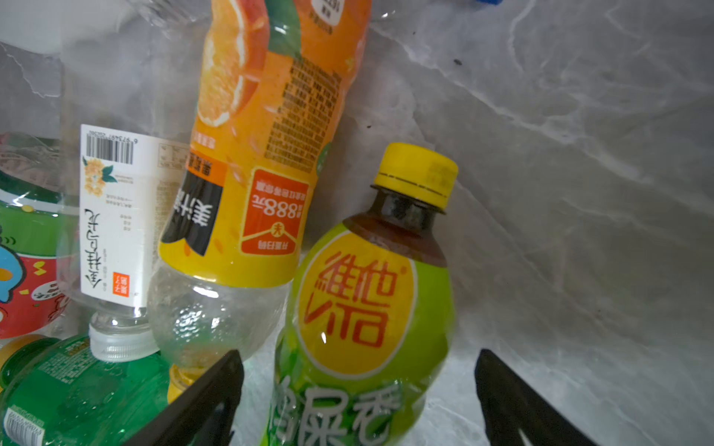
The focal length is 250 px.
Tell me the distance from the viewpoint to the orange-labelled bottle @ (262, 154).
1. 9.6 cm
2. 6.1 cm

1. 9.6 cm

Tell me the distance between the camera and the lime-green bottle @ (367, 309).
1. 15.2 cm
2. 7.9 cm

2. 7.9 cm

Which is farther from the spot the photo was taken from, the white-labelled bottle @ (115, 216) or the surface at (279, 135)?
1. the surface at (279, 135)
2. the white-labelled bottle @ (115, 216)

2. the white-labelled bottle @ (115, 216)

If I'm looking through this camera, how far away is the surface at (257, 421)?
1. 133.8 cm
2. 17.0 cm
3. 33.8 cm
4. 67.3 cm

2. 17.0 cm

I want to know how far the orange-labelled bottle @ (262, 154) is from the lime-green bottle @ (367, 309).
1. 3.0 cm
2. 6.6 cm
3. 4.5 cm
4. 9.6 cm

2. 6.6 cm

